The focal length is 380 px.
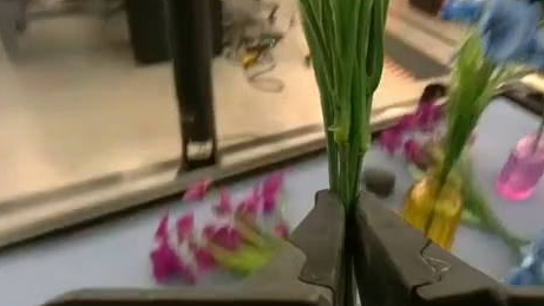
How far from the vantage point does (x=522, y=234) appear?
0.428m

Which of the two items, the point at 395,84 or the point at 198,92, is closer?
the point at 198,92

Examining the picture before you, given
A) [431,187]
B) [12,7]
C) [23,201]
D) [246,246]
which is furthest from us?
[12,7]

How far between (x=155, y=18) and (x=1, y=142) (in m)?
1.144

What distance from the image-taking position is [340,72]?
103mm

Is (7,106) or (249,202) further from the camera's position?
(7,106)

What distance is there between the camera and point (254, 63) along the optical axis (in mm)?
2779

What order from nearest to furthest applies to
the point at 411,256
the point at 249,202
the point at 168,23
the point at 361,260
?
the point at 411,256
the point at 361,260
the point at 249,202
the point at 168,23

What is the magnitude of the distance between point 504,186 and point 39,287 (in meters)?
0.539

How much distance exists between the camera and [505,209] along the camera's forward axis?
462 millimetres

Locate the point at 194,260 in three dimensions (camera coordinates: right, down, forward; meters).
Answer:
(-0.073, 0.102, 0.376)

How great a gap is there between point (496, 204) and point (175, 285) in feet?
1.298

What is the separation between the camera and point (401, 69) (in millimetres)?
2740

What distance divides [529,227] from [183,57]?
118.2cm

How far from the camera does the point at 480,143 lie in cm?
57.3

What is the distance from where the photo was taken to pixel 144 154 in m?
1.867

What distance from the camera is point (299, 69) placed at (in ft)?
8.899

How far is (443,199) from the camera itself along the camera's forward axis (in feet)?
1.125

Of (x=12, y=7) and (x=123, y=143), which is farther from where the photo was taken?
(x=12, y=7)

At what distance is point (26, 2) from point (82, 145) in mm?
1257

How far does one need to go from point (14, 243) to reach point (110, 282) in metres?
0.115

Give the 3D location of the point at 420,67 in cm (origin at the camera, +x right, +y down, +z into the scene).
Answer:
(112.5, -64.3, 277.1)

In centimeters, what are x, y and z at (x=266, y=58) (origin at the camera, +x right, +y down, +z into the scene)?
(-3.8, -70.1, 283.9)
